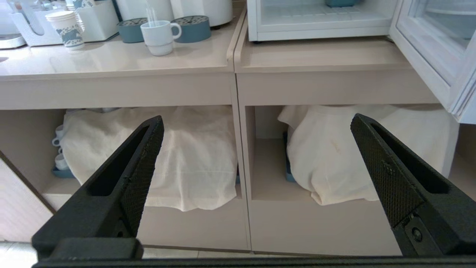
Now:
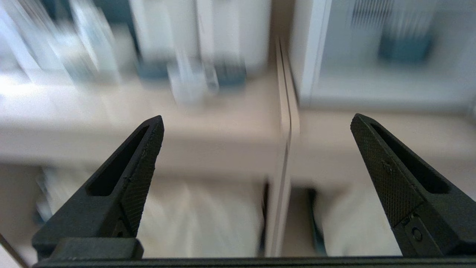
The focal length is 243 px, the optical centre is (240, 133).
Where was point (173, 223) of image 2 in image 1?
[164, 161]
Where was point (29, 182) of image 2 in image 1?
[43, 140]
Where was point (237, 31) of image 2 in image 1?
out of view
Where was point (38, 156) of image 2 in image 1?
[45, 103]
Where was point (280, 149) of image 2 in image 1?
[230, 77]
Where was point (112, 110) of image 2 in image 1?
[98, 61]
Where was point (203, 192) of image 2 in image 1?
[186, 133]
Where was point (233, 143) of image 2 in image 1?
[193, 74]
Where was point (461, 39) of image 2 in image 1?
out of view
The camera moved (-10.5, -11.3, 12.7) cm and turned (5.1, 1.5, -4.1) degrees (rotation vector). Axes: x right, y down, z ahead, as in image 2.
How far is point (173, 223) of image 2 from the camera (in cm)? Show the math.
Same point in image 1: (164, 161)
Lens distortion: small
Without the rotation = (164, 161) rotated by (-5.1, -1.5, 4.1) degrees = (153, 178)
Parallax in y = 178 - 223 = -45 px
Pixels from centre = 178 - 133 = 45 px
Depth = (focal length * move down - pixels from centre * move ahead) / parallax = (243 * (-11.3) - 45 * 12.7) / (-45) = (-2745.9 - 571.5) / (-45) = -3317.4 / (-45) = 73.7 cm
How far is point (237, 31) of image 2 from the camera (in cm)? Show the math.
Same point in image 1: out of view, so can't triangulate
Depth by eye ~ 63.4 cm
